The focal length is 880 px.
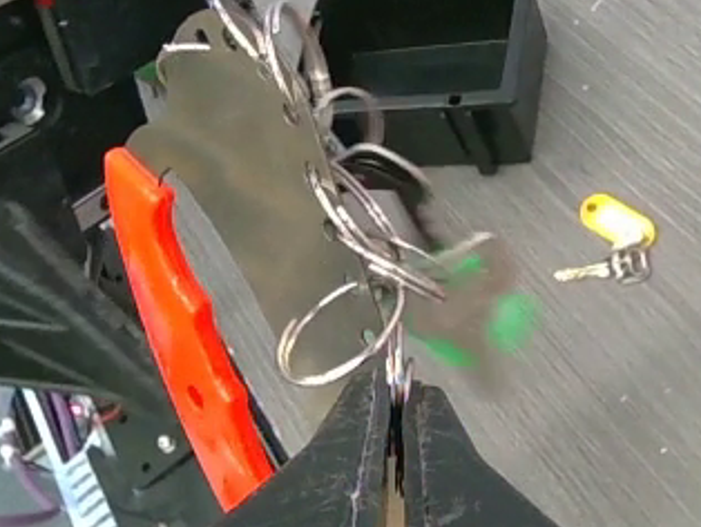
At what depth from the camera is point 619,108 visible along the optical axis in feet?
1.762

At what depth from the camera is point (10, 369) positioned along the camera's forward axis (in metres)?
0.259

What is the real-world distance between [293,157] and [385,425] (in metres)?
0.054

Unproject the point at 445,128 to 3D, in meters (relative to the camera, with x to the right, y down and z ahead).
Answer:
(0.057, -0.079, 0.517)

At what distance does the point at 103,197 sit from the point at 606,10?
40.1 centimetres

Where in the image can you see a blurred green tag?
(487,322)

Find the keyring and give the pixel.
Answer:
(342, 329)

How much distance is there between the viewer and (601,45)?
1.848 ft

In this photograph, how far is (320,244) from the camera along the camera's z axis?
155 millimetres

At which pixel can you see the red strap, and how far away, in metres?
(175, 329), 0.198 metres

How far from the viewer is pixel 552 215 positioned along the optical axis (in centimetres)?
52.3

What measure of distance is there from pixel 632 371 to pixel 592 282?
59mm

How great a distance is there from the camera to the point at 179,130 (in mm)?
171

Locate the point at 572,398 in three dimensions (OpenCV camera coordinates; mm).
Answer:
(121, 74, 467)

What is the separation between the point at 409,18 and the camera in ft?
1.972

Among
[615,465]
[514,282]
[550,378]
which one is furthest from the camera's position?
[514,282]

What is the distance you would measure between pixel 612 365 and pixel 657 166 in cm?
12.7

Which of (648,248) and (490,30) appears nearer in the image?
(648,248)

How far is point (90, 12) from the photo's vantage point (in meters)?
0.269
